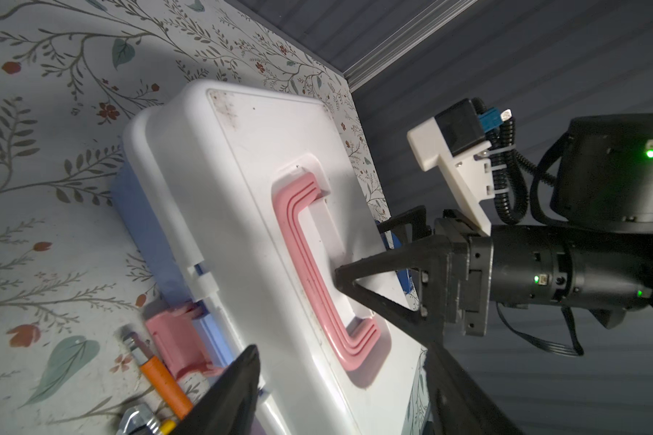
If I want the fingers aimed exactly at the white lid at pixel (258,169), how do I shift them without going forward? [mm] Answer in a sentence.
The in-plane displacement between the gripper axis and the white lid at pixel (258,169) amounts to 45 mm left and 50 mm up.
Looking down from my wrist, is the pink handle at pixel (314,271) off to my left? Reply YES or NO.
YES
Approach-axis distance from fingertips to the white lid at pixel (258,169), please. [mm] Answer in a sentence.
The forward offset of the white lid at pixel (258,169) from the gripper's fingertips along the gripper's pointing direction is 70 mm.
What depth does the camera see the pink handle at pixel (314,271) at? [mm] Answer in a sentence.
From the lens, the pink handle at pixel (314,271) is about 148 mm away.
